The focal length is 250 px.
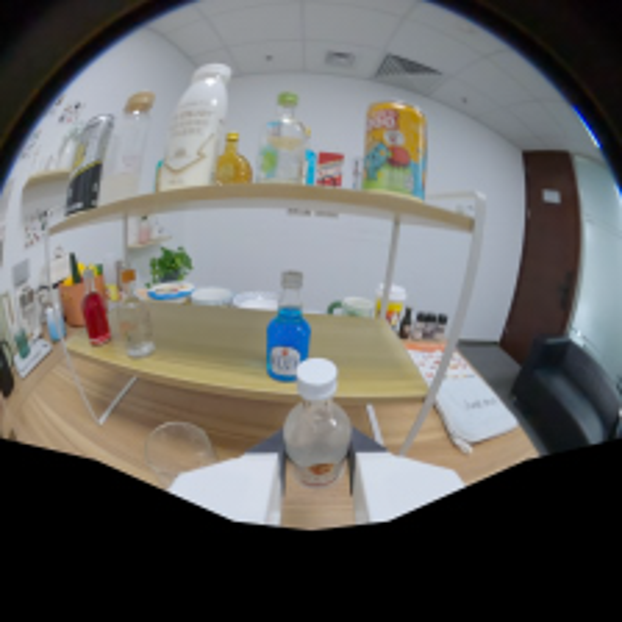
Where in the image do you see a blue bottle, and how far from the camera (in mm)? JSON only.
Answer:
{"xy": [287, 342], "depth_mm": 205}

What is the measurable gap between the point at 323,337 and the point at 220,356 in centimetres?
13.3

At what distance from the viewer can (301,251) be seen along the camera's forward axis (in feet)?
6.452

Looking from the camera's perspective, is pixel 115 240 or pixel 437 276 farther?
pixel 437 276

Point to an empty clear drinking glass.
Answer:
(179, 448)

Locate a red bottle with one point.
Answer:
[95, 315]

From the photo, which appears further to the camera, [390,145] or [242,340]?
[242,340]

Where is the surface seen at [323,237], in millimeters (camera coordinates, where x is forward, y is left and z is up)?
(1923, -101, 618)

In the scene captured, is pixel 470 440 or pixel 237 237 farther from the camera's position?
pixel 237 237

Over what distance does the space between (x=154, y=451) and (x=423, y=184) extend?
0.317 m

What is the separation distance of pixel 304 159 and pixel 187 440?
0.271m

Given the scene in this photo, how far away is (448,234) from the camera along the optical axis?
1.900 m

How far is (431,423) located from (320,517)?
265 mm

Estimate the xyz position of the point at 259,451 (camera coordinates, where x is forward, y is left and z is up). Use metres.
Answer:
(0.097, 0.024, -0.064)

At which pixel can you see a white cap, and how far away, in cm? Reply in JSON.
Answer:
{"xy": [317, 379], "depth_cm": 9.0}

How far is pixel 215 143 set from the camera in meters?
0.158

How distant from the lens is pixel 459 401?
393 mm

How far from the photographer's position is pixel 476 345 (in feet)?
7.472

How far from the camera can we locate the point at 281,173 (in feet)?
0.523

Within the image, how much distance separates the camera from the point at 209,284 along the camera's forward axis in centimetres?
206.0

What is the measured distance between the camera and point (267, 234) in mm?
1908
